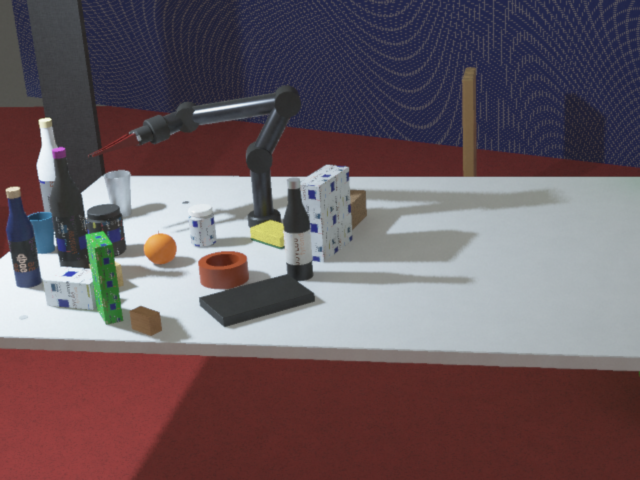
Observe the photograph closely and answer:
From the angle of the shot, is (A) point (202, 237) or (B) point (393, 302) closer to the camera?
(B) point (393, 302)

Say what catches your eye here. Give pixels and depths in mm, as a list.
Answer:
- bottle (22, 243): 2376 mm
- sponge (269, 234): 2557 mm

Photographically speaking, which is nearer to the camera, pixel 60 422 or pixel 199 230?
pixel 199 230

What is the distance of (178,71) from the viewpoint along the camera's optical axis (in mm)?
6836

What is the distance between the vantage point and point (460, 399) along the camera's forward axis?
3.26 metres

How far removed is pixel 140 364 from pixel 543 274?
175.2 cm

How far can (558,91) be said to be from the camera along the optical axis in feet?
17.77

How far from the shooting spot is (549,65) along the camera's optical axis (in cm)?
539.5

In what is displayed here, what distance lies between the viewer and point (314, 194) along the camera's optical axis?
7.857 ft

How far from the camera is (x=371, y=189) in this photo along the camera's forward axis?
2933mm

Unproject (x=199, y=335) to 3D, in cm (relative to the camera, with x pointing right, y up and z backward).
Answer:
(-24.5, -19.4, -212.6)

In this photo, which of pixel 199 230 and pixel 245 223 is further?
pixel 245 223

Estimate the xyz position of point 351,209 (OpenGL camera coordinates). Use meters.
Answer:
(0.079, 0.076, -2.619)

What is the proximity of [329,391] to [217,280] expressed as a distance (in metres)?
1.13

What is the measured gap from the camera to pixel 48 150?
2.67m

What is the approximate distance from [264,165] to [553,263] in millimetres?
751

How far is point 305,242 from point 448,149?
3.60 metres

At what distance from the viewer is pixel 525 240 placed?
8.215 ft
